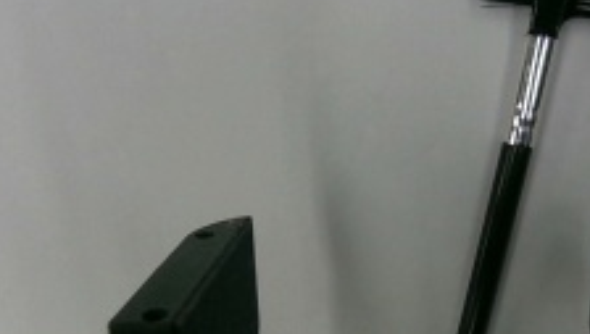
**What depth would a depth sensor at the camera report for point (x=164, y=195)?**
14.1 centimeters

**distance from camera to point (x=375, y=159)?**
12.1 centimeters

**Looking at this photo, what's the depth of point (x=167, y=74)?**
13.6 centimeters

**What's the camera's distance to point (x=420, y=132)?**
11.6 centimeters

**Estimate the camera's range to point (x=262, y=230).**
13.3 centimeters

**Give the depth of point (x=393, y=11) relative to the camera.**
11.4 centimeters

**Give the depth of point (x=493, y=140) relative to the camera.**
11.1 centimeters

